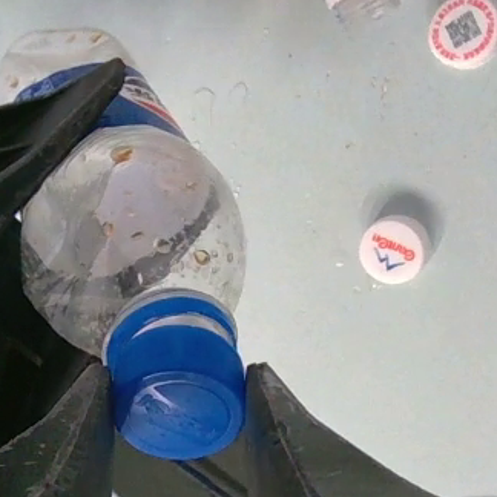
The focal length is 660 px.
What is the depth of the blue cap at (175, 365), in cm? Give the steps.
True size ≈ 3.7 cm
Opposite edges: (166, 292), (187, 459)
Size in pixels = √((187 - 166)² + (459 - 292)²) = 168 px
Distance = focal length · true size / size in pixels = 660 · 3.7 / 168 = 14.5 cm
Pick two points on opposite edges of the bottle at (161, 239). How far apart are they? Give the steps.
True size ≈ 6.5 cm
Opposite edges: (22, 257), (243, 229)
Size in pixels = √((243 - 22)² + (257 - 229)²) = 223 px
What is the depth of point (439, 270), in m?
0.309
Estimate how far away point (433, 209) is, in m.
0.303
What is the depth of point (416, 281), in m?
0.316
